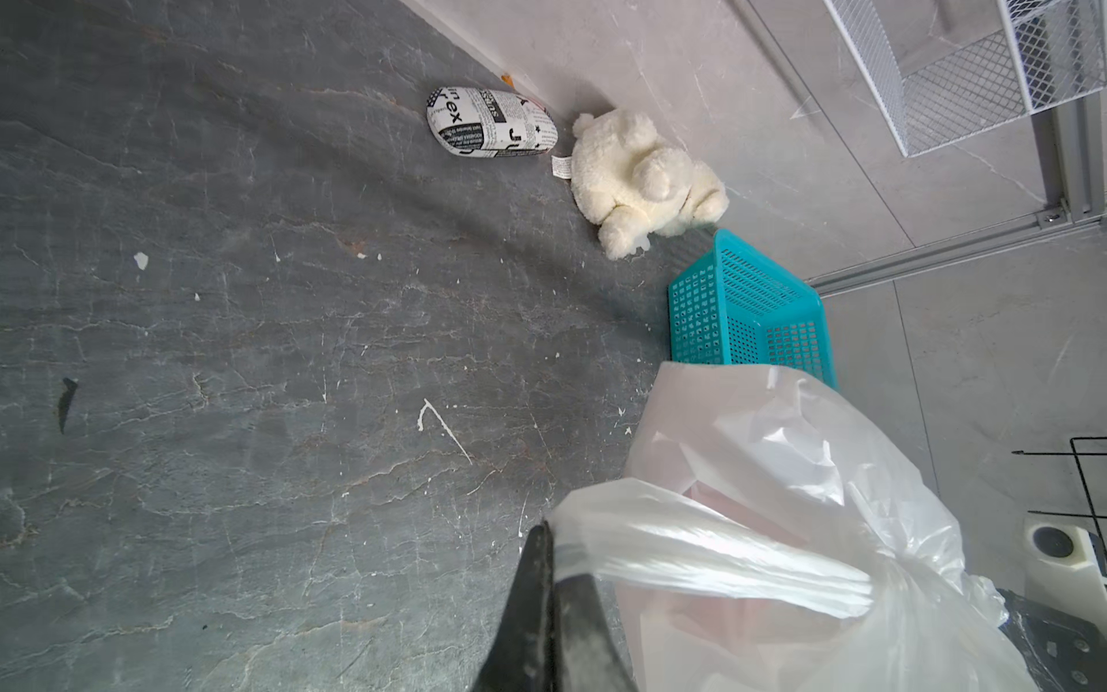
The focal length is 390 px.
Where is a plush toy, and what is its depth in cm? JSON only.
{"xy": [643, 191], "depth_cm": 42.3}
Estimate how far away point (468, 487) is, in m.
0.343
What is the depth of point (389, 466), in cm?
30.8
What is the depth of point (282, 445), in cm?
26.9
